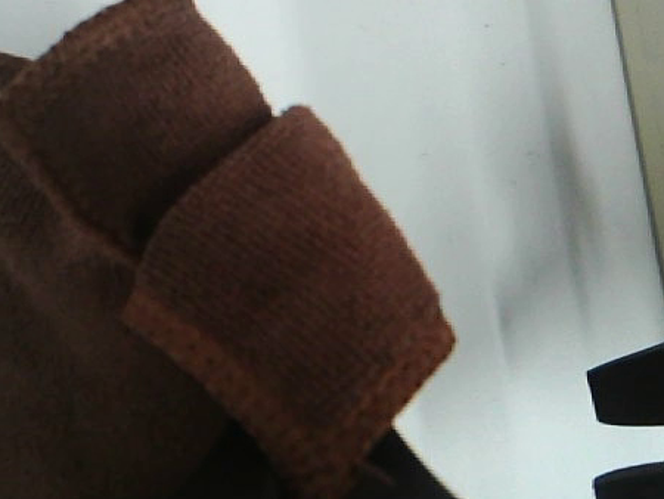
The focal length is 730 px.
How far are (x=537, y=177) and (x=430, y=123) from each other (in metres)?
0.077

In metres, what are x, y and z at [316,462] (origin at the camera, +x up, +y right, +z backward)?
(-0.025, -0.002, -0.086)

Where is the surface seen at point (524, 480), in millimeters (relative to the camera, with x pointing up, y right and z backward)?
(-106, 88, -344)

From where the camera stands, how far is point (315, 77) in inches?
11.50

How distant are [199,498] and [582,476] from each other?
1.088 feet

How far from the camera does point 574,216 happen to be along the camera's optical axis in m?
0.389

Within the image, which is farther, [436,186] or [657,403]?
[436,186]

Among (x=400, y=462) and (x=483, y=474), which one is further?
(x=483, y=474)

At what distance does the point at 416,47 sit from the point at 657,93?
16.9 cm

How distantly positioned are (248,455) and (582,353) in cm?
32.4

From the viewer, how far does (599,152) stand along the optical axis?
41.0 cm

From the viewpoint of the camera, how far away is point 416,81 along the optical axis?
327 millimetres

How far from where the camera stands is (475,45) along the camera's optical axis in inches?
13.95

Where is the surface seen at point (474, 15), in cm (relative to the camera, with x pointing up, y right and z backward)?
(11.4, 6.9, -35.6)

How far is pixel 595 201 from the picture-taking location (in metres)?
0.402

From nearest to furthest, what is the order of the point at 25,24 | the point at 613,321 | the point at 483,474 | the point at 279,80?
the point at 25,24 → the point at 279,80 → the point at 483,474 → the point at 613,321

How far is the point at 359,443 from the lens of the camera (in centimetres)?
8.9

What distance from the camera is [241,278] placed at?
90 millimetres

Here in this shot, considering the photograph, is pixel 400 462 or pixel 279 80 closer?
pixel 400 462

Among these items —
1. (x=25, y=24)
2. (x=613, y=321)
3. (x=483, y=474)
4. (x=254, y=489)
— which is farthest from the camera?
(x=613, y=321)

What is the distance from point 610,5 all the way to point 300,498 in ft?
1.372

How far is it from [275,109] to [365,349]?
203mm

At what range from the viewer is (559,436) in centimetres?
36.3
